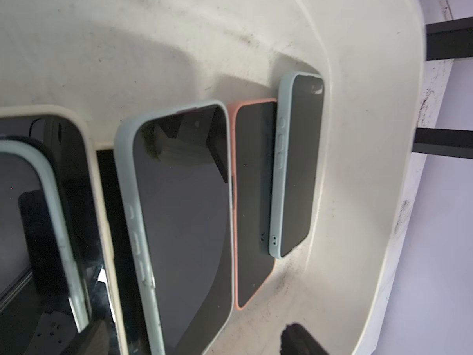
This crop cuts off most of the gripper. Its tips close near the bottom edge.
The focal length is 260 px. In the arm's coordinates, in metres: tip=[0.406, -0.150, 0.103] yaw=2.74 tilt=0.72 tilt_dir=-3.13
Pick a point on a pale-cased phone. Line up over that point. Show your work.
Pale-cased phone: at (182, 243)
Spot straight below the gripper: (135, 279)
Error right in the picture ≈ 0.029 m
Error up in the picture ≈ 0.011 m
Picture right, in the arm's axes = (cos(yaw), sin(yaw)) = (cos(2.74), sin(2.74)) = (-0.920, 0.391)
Picture up, in the arm's axes = (-sin(yaw), cos(yaw)) = (-0.391, -0.920)
Move = error right × picture right + error up × picture up = 0.029 × (-0.920, 0.391) + 0.011 × (-0.391, -0.920) = (-0.031, 0.001) m
Goal = tip + move = (0.406, -0.150) + (-0.031, 0.001) = (0.375, -0.149) m
Distance to move = √((-0.031)² + 0.001²) = 0.031 m
Lined up to begin with (within 0.02 m)? 0.031 ≥ 0.02, so no
